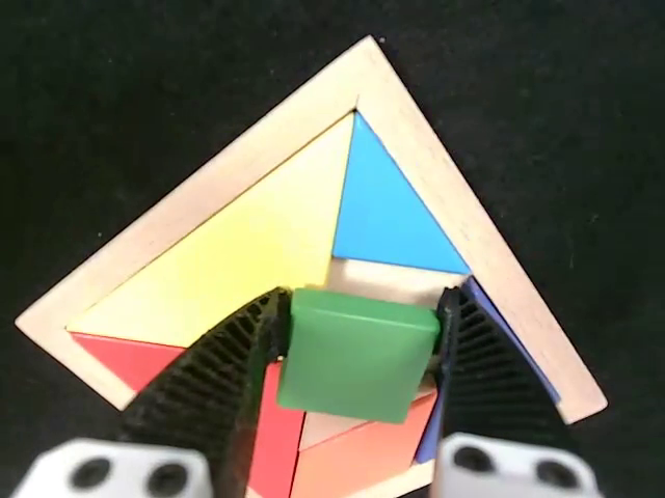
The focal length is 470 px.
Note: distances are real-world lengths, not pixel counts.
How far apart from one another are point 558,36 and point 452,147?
32mm

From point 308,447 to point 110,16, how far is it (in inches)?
5.36

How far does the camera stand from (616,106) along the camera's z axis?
112mm

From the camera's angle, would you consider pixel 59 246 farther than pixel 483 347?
Yes

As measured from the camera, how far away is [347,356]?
0.406 ft

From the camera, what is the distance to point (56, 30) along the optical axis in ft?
0.341

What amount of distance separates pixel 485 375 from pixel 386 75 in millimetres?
68

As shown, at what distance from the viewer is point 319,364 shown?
0.125 meters

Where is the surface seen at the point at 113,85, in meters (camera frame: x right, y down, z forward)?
(-0.049, -0.036, 0.109)

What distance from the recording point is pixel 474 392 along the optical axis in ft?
0.303

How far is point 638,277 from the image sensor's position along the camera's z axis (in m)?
0.132

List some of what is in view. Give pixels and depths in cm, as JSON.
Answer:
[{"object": "tray", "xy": [417, 114], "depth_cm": 11.0}, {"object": "green square", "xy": [356, 359], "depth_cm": 12.4}]

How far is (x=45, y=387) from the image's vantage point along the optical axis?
150 mm

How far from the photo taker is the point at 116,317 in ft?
0.446

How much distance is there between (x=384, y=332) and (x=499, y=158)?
0.171 ft

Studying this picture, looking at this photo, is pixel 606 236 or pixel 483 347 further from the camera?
pixel 606 236

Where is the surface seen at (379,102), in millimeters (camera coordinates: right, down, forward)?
(12, -32, 109)

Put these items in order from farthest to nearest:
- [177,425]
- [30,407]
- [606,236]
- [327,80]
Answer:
[30,407]
[606,236]
[327,80]
[177,425]
